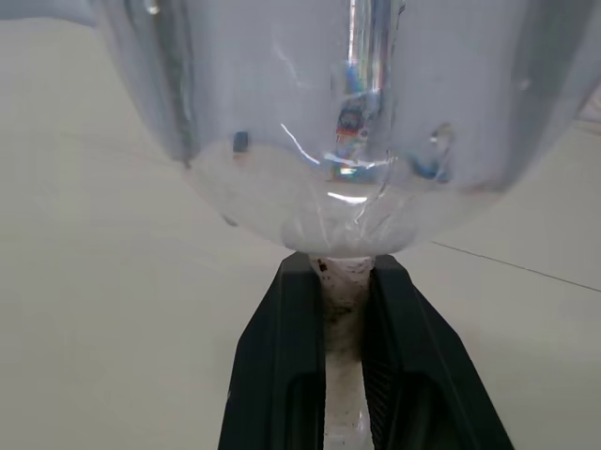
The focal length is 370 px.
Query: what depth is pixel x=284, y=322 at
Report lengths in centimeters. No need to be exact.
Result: 6 cm
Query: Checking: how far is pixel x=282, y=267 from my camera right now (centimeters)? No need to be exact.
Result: 8 cm
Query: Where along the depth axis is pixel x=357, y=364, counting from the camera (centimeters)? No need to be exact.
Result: 8 cm
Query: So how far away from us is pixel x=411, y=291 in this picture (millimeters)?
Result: 72 mm
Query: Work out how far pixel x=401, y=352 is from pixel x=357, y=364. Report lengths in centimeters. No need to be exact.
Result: 2 cm
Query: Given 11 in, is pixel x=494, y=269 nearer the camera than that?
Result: Yes
